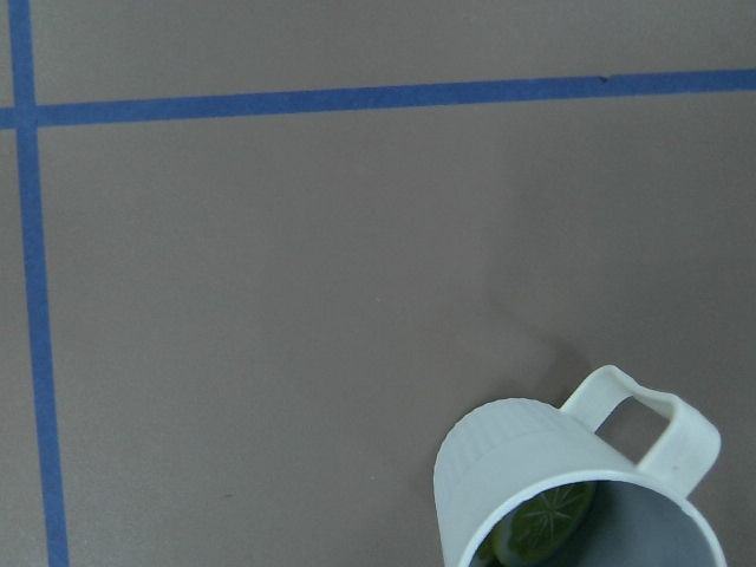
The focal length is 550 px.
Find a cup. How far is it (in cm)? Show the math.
Pixel: (517, 448)
Edge pixels: (435, 466), (710, 466)
Span in pixels = 710 - 435 = 275 px
Real span: about 10.4 cm
Distance = focal length * real span / span in pixels = 550 * 10.4 / 275 = 20.8 cm
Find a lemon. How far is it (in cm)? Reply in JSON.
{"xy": [534, 530], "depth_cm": 23.5}
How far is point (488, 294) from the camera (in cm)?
25.3
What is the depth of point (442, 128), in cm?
24.9
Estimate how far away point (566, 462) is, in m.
0.18
